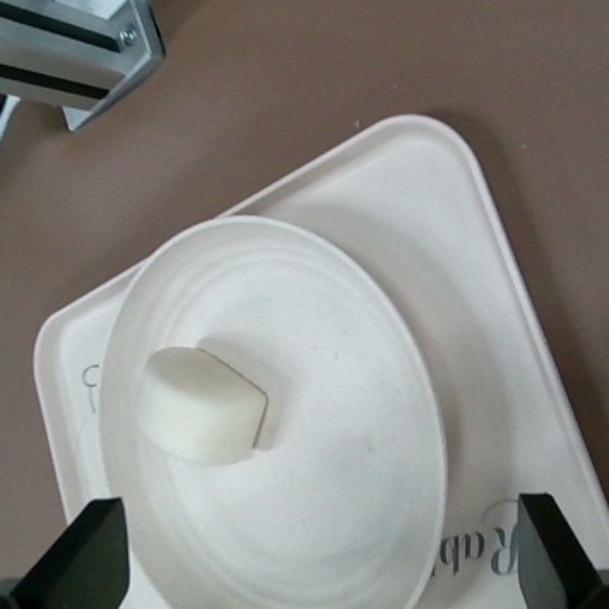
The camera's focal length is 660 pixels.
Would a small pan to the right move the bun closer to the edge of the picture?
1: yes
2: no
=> 1
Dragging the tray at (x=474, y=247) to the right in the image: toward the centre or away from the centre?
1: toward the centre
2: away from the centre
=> 2
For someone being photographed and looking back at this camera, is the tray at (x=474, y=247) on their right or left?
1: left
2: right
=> 1
